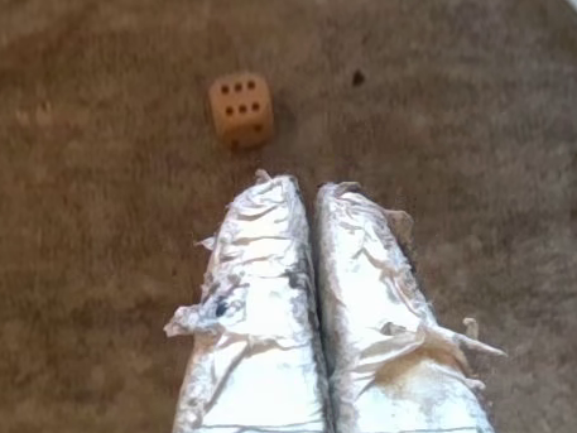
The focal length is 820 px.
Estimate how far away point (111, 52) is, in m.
0.776
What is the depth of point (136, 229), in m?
0.730
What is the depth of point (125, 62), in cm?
77.3
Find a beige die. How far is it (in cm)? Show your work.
Location: (240, 107)
Opposite edges: (236, 73), (247, 149)
Span in pixels = sqrt((247 - 236)^2 + (149 - 73)^2) = 77 px
Physical span: about 6.7 cm
Depth = focal length * physical span / span in pixels = 820 * 6.7 / 77 = 71.4 cm
